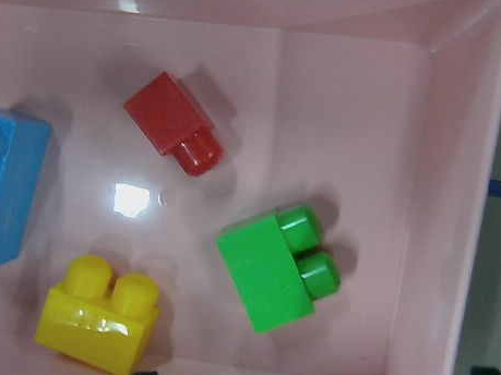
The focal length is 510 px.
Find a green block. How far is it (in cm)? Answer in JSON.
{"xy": [277, 286], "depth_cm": 30.1}
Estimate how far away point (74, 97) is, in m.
0.332
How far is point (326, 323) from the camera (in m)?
0.343
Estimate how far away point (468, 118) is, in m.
0.234
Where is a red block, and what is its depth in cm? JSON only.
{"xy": [166, 113], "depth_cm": 29.2}
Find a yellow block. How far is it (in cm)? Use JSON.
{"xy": [100, 328], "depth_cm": 31.3}
